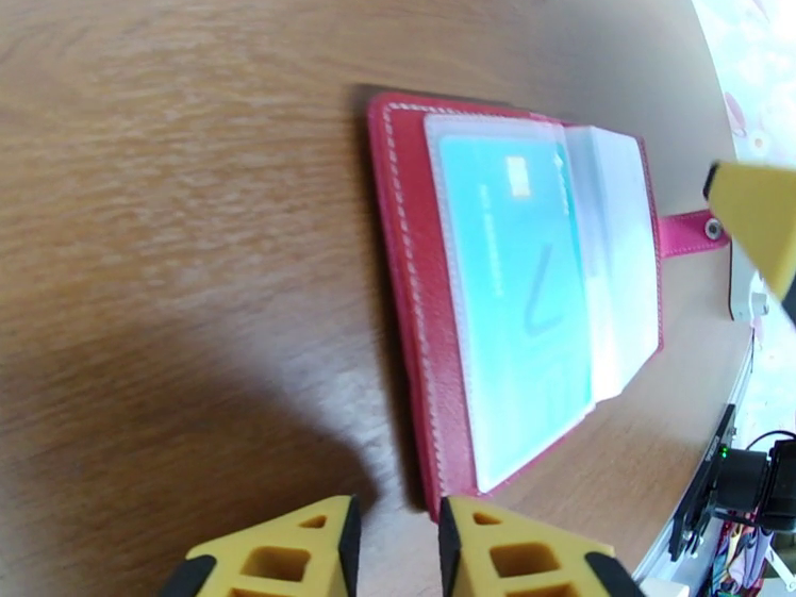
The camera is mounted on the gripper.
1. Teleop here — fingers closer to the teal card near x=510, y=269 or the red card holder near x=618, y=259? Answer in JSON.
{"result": "teal card"}
